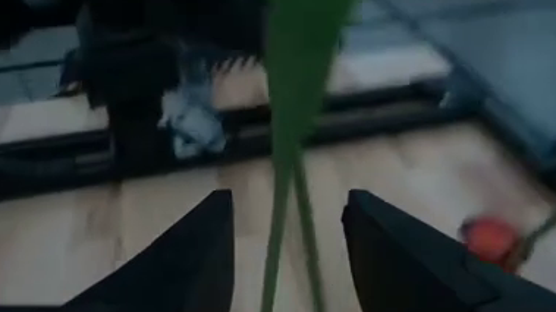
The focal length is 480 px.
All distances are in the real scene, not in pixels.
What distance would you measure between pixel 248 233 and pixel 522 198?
0.827 ft

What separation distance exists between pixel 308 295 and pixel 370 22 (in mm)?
2526

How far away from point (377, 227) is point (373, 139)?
43.9 cm

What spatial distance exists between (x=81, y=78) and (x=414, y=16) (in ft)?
8.676

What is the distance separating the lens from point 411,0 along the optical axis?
9.582 feet

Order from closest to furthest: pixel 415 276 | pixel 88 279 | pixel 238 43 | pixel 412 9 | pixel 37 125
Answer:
pixel 415 276
pixel 238 43
pixel 88 279
pixel 37 125
pixel 412 9

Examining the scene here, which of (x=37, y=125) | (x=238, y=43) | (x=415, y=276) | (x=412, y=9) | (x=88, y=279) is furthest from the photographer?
(x=412, y=9)

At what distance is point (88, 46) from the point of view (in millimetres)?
377

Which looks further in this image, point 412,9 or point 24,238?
point 412,9

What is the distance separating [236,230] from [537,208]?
268 mm

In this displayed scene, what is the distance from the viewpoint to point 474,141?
51.3 centimetres

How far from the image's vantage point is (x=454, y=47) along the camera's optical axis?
2.441 metres

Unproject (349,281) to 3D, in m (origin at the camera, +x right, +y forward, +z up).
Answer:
(0.055, 0.377, -0.097)

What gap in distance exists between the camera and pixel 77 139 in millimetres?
492

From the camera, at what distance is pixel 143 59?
0.397 m

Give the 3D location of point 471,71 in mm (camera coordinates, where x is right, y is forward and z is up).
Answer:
(910, 2273, 403)

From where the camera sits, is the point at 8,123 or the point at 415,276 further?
the point at 8,123

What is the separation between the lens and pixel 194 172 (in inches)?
18.79

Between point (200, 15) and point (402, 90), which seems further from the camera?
point (402, 90)

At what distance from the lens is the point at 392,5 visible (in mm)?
2886

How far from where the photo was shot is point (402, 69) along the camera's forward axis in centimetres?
62.3

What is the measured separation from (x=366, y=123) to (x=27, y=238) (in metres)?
0.349

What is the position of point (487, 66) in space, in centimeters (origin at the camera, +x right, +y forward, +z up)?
(99.4, 229.3, 42.7)
